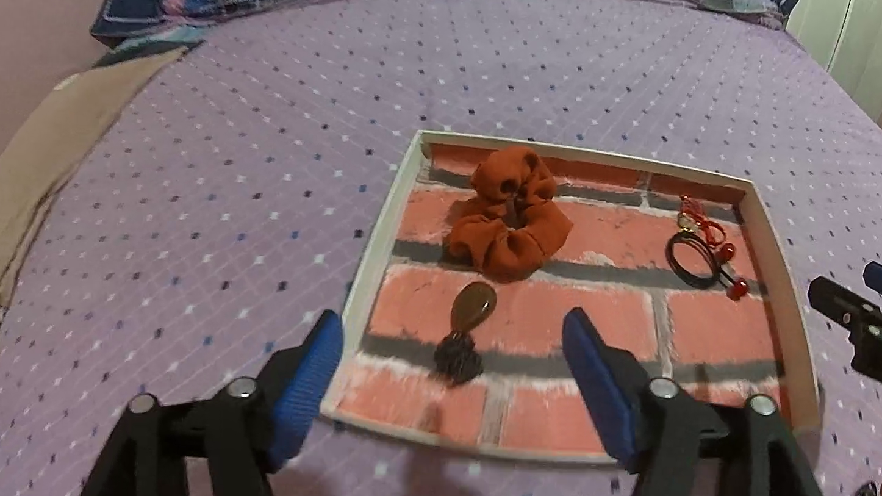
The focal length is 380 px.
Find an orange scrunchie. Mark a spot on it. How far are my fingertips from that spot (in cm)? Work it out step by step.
Where the fingertips would meet: at (449, 310), depth ≈ 13.1 cm
Orange scrunchie: at (515, 173), depth ≈ 25.4 cm
Forward = object depth - fingertip depth = 25.4 - 13.1 = 12.3 cm
Right of the fingertips ≈ 4.5 cm
Down from the fingertips ≈ -6.1 cm
Straight-line distance = √(forward² + right² + down²) = √(12.3² + 4.5² + (-6.1)²) = 14.4 cm
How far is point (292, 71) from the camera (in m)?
0.486
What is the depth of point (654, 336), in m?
0.224
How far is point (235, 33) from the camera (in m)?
0.646
